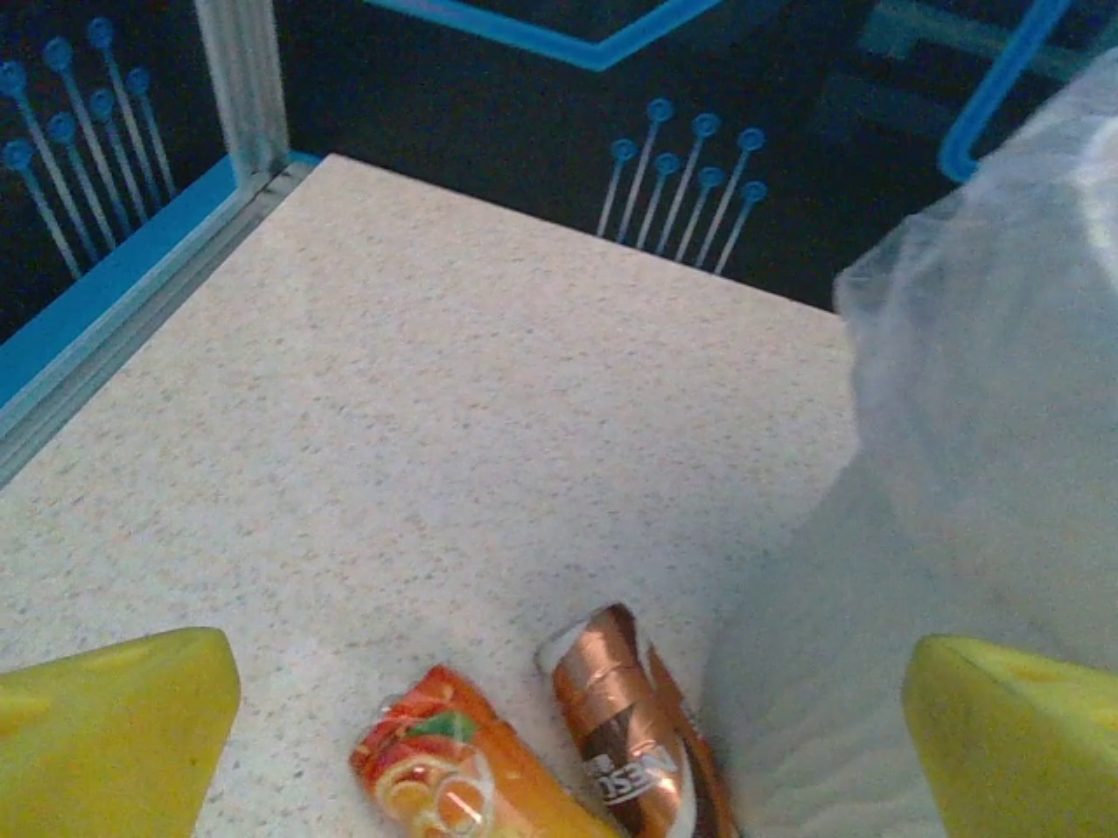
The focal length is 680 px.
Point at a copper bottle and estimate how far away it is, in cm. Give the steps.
Position in the image: (621, 718)
Endpoints: (584, 766), (686, 713)
Apparent size = sqrt((686 - 584)^2 + (766 - 713)^2) = 115 px
Real size ≈ 5.2 cm
Distance from the camera = focal length * real size / apparent size = 680 * 5.2 / 115 = 30.7 cm
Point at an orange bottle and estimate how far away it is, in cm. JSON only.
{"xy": [437, 777], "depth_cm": 27.4}
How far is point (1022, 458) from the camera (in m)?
0.145
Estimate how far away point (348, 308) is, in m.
0.501
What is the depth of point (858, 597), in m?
0.224
